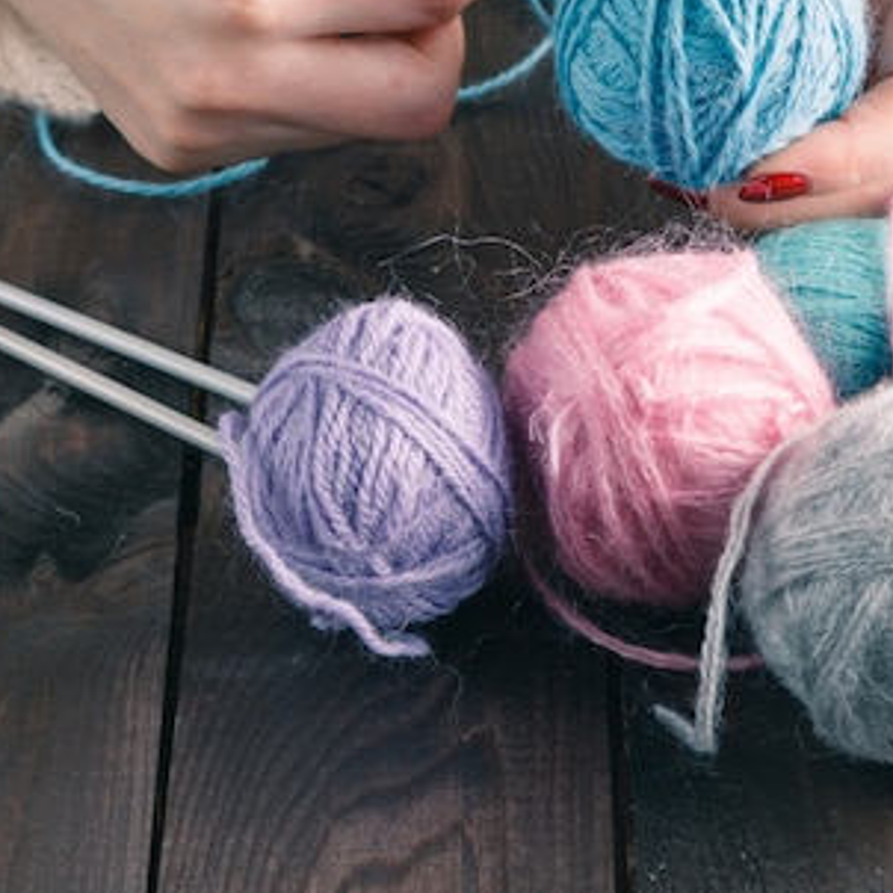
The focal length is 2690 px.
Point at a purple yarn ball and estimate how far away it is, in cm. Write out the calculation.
Location: (374, 474)
Opposite edges: (374, 303), (379, 654)
Apparent span = √((379 − 374)² + (654 − 303)²) = 351 px
Actual span ≈ 6.3 cm
Distance from the camera = focal length × actual span / apparent span = 2690 × 6.3 / 351 = 48.3 cm
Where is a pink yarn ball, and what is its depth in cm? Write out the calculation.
Location: (654, 415)
Opposite edges: (592, 592), (714, 252)
Apparent span = √((714 − 592)² + (592 − 252)²) = 361 px
Actual span ≈ 6.5 cm
Distance from the camera = focal length × actual span / apparent span = 2690 × 6.5 / 361 = 48.4 cm
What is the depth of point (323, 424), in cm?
47.7
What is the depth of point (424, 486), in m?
0.475
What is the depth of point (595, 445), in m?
0.480
